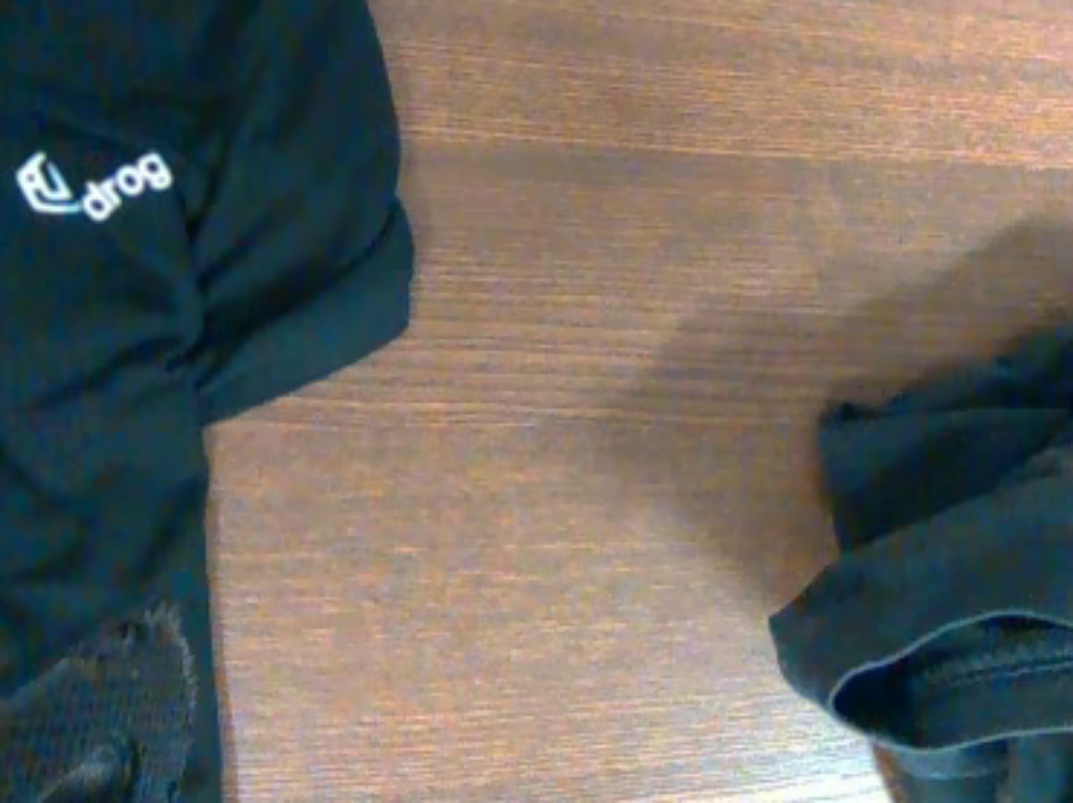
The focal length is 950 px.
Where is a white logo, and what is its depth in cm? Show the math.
Position in the image: (143, 175)
Edge pixels: (21, 185), (163, 189)
Apparent size = sqrt((163 - 21)^2 + (189 - 185)^2) = 142 px
Physical size ≈ 4.6 cm
Distance from the camera = focal length * physical size / apparent size = 950 * 4.6 / 142 = 30.8 cm
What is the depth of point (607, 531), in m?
0.35
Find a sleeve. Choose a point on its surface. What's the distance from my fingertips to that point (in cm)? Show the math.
Where the fingertips would meet: pixel (641, 639), depth ≈ 9.5 cm
Sleeve: pixel (297, 227), depth ≈ 32.0 cm
Forward = object depth - fingertip depth = 32.0 - 9.5 = 22.5 cm
Right of the fingertips ≈ -11.9 cm
Down from the fingertips ≈ -6.0 cm
Distance = sqrt(forward^2 + right^2 + down^2) = sqrt(22.5^2 + (-11.9)^2 + (-6.0)^2) = 26.2 cm
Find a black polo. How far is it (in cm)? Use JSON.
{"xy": [65, 244], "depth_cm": 30.4}
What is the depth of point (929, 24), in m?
0.39
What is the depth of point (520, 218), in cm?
35.0
